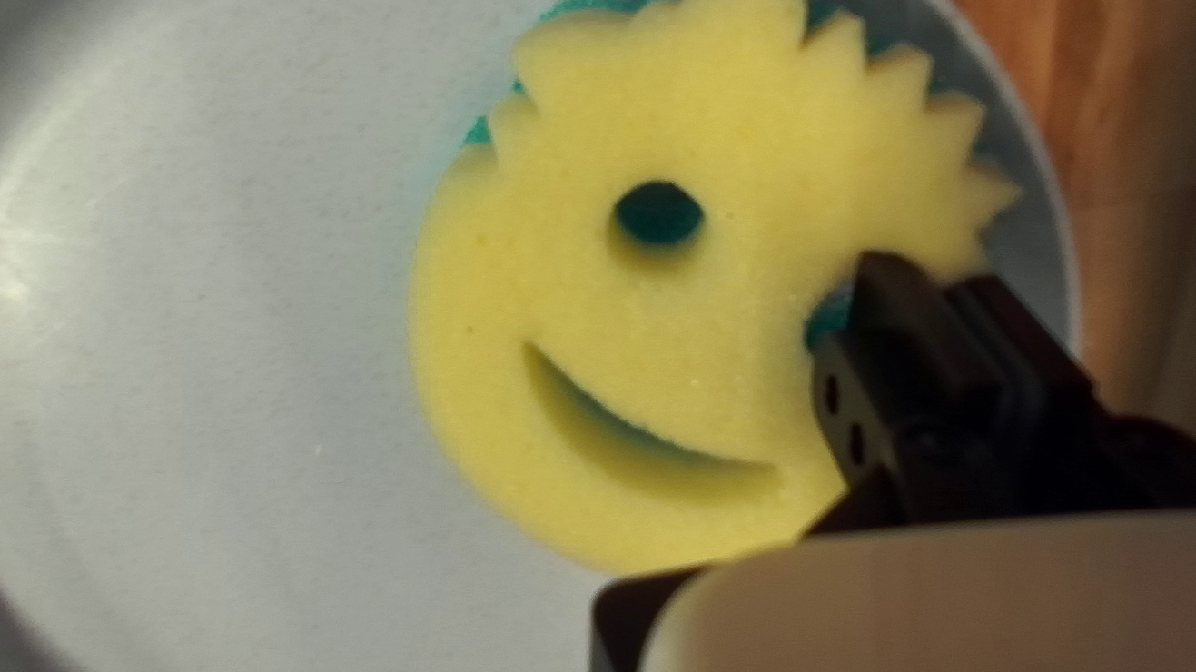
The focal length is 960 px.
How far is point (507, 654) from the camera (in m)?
0.246
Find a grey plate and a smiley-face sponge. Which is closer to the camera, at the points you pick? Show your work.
Grey plate: pixel (176, 576), depth: about 22.3 cm
Smiley-face sponge: pixel (721, 153), depth: about 14.5 cm
Comparison: 14.5 < 22.3
Closer to the camera: smiley-face sponge
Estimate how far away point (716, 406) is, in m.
0.159
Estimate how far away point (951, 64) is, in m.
0.165
